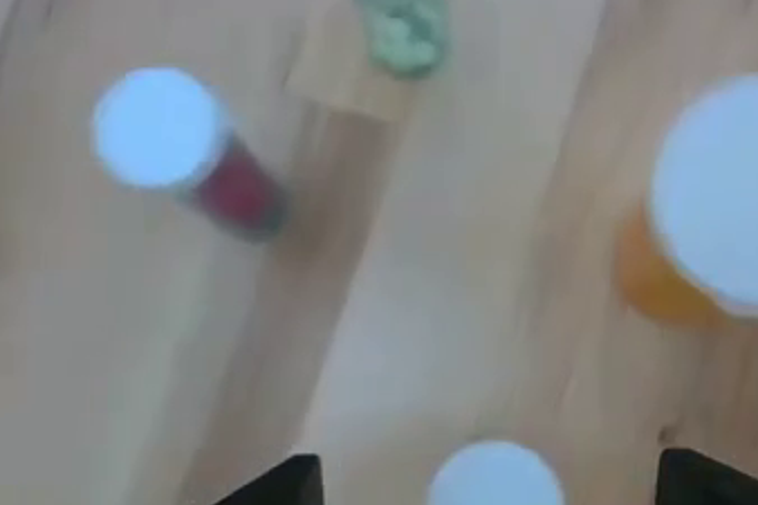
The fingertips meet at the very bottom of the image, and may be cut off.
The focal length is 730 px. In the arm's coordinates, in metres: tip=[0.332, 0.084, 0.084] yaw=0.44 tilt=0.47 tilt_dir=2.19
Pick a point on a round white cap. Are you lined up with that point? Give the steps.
Round white cap: at (494, 497)
Where the gripper would land: (486, 473)
Offset right in the image ≈ 0.002 m
Offset up in the image ≈ -0.004 m
Image right, in the arm's axes = (cos(yaw), sin(yaw)) = (cos(0.44), sin(0.44)) = (0.905, 0.426)
Image up, in the arm's axes = (-sin(yaw), cos(yaw)) = (-0.426, 0.905)
Move = offset right * image right + offset up * image up = 0.002 * (0.905, 0.426) + (-0.004) * (-0.426, 0.905) = (0.004, -0.003) m
Target = tip + move = (0.332, 0.084) + (0.004, -0.003) = (0.336, 0.081) m
Length of the move = sqrt(0.004^2 + (-0.003)^2) = 0.005 m
Lined up (within 0.02 m)? 0.005 < 0.02, so yes
